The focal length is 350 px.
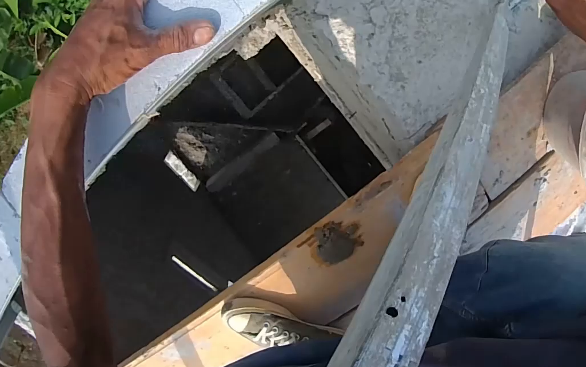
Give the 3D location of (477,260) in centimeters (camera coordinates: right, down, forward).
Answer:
(18.7, 8.7, 32.7)

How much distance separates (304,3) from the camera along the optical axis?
506 mm

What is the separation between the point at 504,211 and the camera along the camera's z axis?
0.57 m

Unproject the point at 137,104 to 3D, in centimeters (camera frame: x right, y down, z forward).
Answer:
(-13.5, -6.1, 27.4)

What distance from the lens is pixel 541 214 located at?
0.58m

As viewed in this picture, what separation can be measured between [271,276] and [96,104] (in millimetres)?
416

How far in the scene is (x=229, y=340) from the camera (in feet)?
2.20

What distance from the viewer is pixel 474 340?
23.3 centimetres

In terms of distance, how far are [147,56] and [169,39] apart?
0.02 m

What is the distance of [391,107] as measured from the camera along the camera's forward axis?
1.719 feet

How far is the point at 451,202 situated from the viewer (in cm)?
20.7

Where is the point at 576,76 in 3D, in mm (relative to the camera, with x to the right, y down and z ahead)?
(501, -182, 457)

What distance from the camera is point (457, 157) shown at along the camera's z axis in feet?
0.74

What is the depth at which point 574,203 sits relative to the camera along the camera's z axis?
58.2 centimetres
